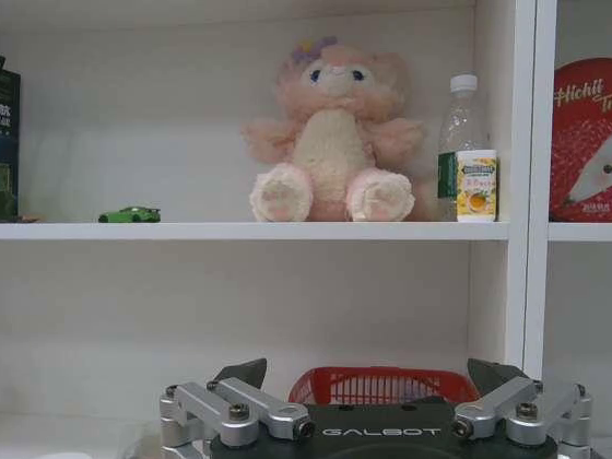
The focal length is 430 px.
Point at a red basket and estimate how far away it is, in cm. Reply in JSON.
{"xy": [377, 385], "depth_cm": 69.4}
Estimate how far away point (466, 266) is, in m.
0.68
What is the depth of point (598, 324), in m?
0.66
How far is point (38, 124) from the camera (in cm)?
73.8
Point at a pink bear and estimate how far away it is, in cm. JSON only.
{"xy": [331, 136], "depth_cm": 55.9}
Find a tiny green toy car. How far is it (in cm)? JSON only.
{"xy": [131, 214], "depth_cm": 57.4}
